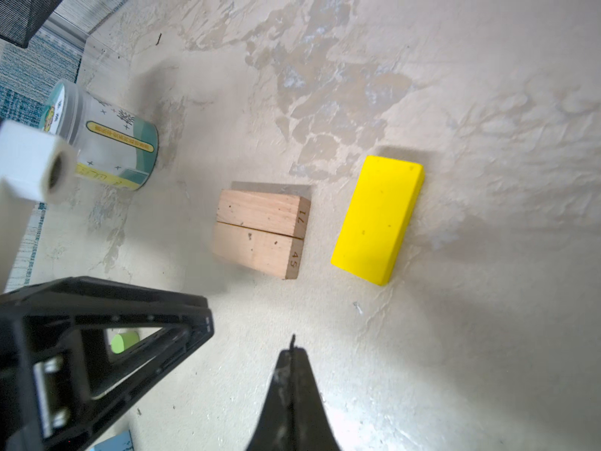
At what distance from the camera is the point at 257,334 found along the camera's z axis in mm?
179

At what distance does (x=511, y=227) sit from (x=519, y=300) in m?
0.030

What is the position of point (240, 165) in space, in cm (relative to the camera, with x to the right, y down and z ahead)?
(-5.2, -4.8, 21.4)

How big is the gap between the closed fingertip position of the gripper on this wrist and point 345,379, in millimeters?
66

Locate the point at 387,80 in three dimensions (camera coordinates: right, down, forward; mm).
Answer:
(54, -84, 158)

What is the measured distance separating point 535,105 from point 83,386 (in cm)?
23.6

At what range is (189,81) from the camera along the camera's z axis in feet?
0.905

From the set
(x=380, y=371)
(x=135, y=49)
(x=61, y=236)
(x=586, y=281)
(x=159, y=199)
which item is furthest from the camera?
(x=61, y=236)

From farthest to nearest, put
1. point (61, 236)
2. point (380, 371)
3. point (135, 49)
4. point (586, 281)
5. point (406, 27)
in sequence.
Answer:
point (61, 236)
point (135, 49)
point (406, 27)
point (380, 371)
point (586, 281)

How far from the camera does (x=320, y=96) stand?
182 mm

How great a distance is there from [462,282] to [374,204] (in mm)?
54

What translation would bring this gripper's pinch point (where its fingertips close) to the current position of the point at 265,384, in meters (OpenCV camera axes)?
(-0.019, 0.050, 0.075)

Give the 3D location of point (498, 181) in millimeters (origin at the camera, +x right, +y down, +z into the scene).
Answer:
(93, -20, 122)

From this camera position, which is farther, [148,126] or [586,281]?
[148,126]

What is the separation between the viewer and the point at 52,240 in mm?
435

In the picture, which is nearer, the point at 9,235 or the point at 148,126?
the point at 9,235

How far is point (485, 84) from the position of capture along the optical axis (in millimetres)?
131

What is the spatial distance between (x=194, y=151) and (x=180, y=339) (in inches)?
6.99

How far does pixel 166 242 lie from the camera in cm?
25.2

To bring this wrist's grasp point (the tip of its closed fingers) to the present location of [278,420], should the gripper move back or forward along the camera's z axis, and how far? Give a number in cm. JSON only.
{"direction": "back", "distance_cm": 3.1}

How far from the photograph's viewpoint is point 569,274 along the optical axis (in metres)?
0.106

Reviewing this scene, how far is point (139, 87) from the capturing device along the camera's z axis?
0.343 metres

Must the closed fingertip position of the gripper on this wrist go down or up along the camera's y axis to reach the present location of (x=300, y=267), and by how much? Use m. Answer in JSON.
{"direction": "up", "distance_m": 0.023}

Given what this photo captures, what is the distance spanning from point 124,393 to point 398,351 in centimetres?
13.3

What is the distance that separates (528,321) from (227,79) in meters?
0.272

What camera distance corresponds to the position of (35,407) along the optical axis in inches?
3.66

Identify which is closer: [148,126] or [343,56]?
[343,56]
